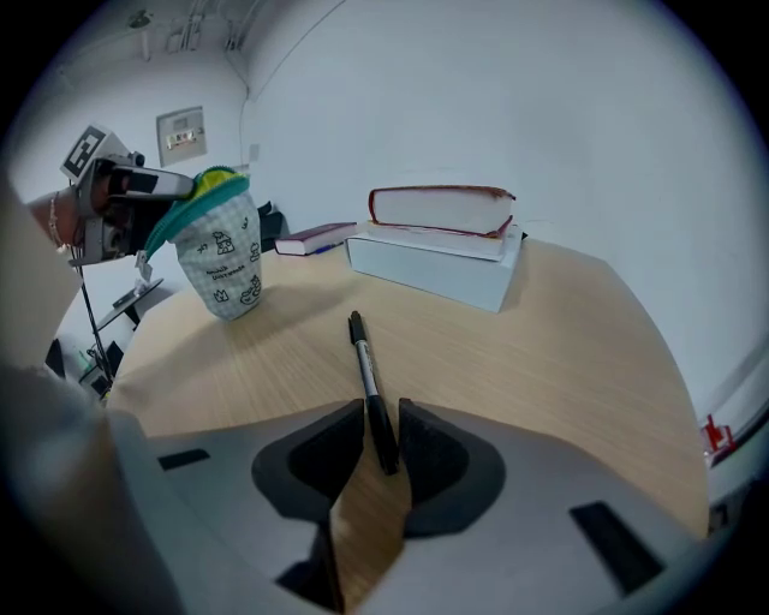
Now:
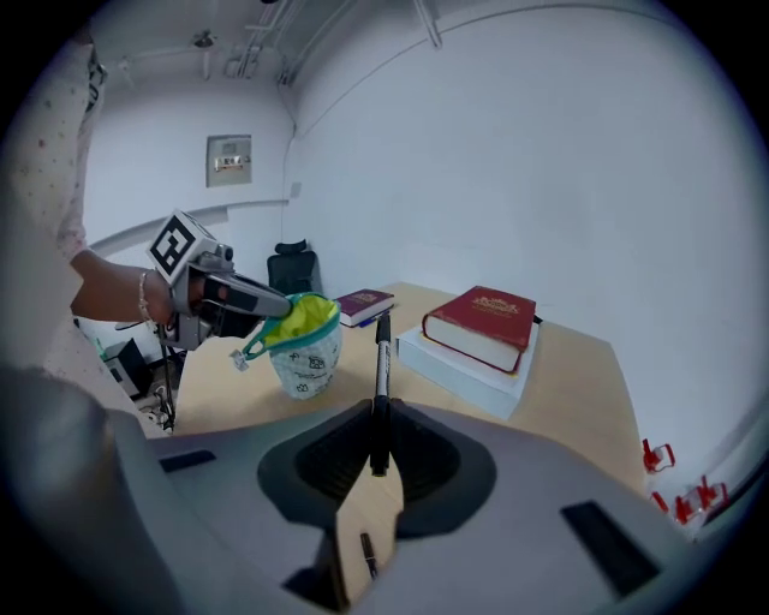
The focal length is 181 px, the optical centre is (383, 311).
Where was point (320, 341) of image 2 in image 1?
[220, 207]
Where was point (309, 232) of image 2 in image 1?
[273, 194]
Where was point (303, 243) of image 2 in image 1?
[268, 205]
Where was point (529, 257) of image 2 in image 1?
[505, 169]
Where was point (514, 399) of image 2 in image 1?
[503, 271]
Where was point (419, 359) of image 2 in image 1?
[374, 255]
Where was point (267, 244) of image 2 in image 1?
hidden
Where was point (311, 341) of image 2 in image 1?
[208, 206]
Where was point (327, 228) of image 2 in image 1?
[290, 184]
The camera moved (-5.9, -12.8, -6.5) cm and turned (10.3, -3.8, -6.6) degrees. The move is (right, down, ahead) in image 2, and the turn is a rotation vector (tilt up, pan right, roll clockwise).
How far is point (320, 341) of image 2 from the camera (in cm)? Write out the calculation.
In image 1: (220, 207)
Lens distortion: too large to triangulate
Depth ≈ 21.8 cm
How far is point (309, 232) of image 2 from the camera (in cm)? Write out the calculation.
In image 1: (273, 194)
Lens distortion: too large to triangulate
Depth ≈ 166.5 cm
